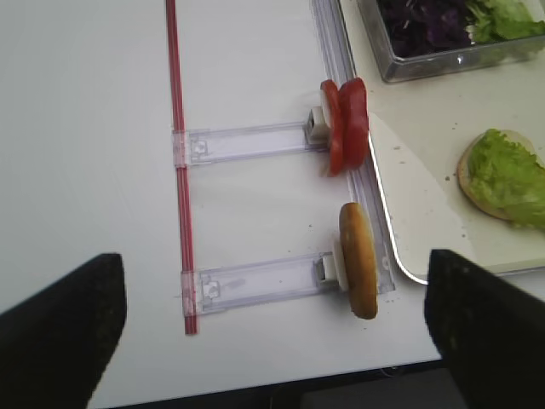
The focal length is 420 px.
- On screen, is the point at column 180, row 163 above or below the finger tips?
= above
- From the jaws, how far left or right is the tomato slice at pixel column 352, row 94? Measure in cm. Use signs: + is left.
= -7.1
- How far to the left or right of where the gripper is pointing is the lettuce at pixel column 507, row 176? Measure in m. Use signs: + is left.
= -0.211
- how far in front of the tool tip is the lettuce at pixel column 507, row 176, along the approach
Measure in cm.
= 24.8
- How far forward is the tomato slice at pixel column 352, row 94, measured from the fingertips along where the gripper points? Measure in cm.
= 26.7
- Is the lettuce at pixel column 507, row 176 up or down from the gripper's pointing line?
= down
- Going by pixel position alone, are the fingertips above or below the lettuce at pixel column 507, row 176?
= below
